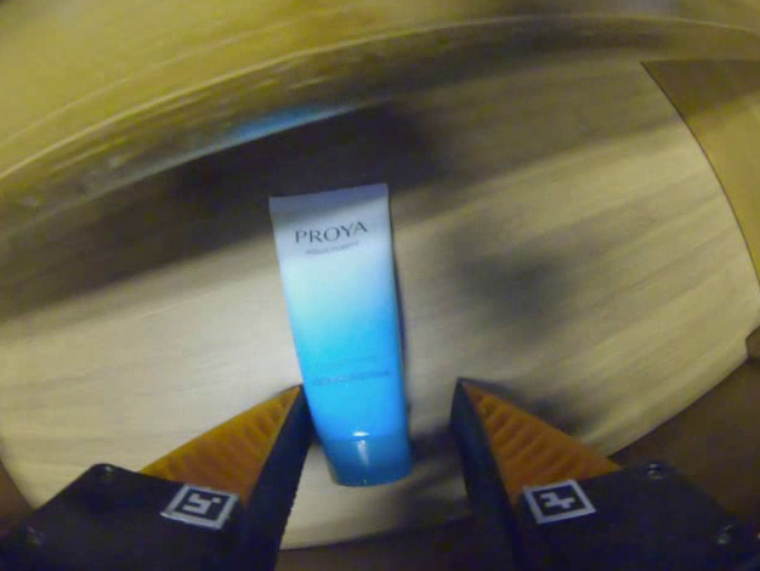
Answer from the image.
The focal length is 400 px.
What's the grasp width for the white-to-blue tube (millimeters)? about 42 millimetres
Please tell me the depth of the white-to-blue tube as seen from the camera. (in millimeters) about 141 millimetres
